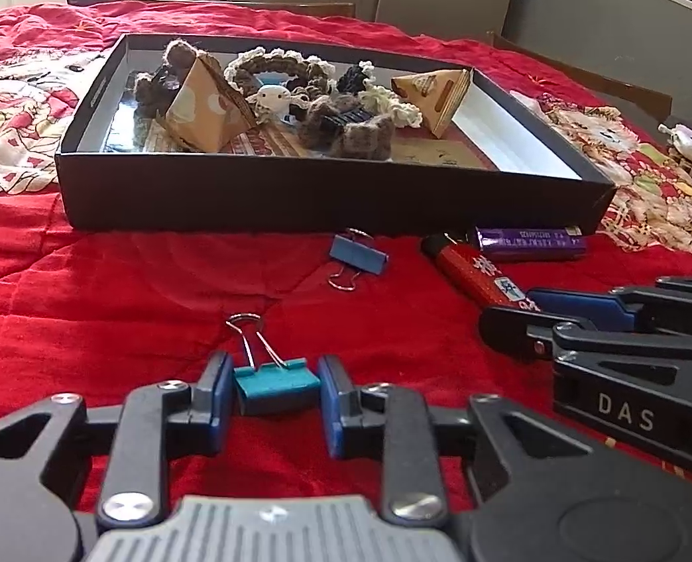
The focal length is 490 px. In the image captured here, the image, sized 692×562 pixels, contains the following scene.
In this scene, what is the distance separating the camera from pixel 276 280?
0.214 meters

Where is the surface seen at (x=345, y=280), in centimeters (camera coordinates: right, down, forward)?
(0.0, 0.0, 22.4)

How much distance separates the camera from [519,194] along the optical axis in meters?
0.260

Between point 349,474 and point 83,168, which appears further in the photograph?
point 83,168

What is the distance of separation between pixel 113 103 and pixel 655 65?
125.6cm

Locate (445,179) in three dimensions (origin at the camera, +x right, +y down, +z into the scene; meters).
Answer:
(0.051, -0.050, 0.241)

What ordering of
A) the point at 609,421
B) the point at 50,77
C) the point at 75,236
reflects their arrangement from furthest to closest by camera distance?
the point at 50,77 → the point at 75,236 → the point at 609,421

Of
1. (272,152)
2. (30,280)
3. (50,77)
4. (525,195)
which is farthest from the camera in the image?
(50,77)

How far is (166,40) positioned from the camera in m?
0.347

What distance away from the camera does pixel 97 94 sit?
0.260m

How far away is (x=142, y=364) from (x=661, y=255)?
34.0cm

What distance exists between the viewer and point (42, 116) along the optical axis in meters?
0.284

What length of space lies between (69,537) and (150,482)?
0.70 inches

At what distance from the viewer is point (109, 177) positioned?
195 mm

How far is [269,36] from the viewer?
1.623ft

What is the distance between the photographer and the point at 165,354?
17.1 cm

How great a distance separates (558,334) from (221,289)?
135 mm

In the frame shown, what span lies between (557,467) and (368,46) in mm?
591

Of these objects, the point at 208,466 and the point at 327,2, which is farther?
the point at 327,2

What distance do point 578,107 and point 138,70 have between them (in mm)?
521

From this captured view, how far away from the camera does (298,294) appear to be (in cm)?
21.0

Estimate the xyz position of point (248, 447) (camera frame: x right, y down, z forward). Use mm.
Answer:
(-29, 53, 148)

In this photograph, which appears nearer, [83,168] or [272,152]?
[83,168]
